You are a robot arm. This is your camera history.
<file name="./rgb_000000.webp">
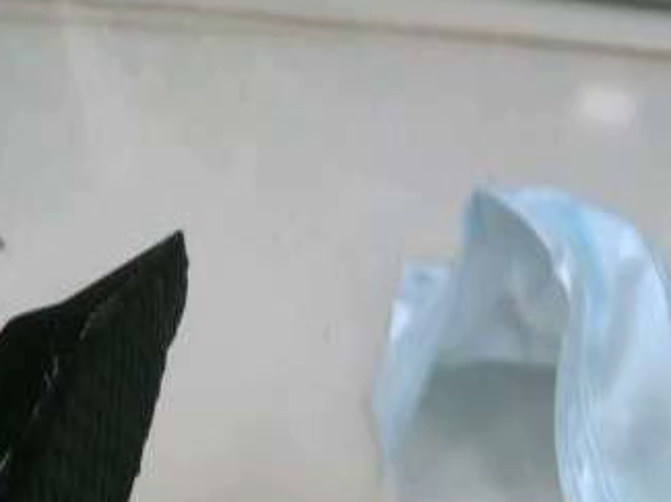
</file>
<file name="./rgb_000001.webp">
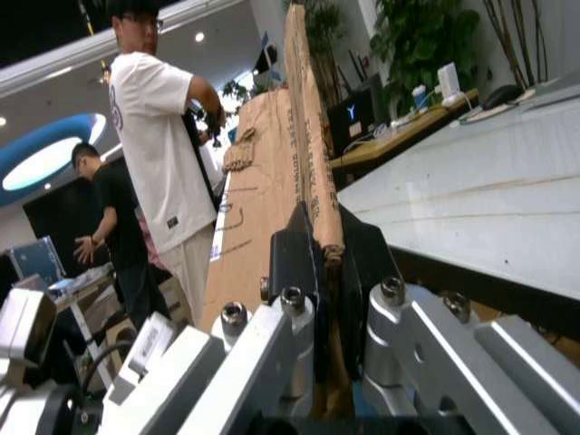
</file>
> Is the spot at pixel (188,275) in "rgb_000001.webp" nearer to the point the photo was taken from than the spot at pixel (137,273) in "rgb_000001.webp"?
Yes
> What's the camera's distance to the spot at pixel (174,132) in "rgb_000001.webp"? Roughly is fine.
Roughly 132 cm
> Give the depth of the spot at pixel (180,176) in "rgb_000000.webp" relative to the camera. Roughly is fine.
Roughly 35 cm
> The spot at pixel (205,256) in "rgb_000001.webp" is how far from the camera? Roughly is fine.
Roughly 140 cm
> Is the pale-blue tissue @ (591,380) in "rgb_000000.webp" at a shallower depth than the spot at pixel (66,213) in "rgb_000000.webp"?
Yes
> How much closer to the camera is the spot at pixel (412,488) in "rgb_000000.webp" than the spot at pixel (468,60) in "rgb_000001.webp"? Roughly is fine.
240 cm
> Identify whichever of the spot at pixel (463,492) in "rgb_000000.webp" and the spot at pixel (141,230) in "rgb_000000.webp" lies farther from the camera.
The spot at pixel (141,230) in "rgb_000000.webp"
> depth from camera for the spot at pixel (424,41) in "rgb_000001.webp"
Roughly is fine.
Roughly 249 cm
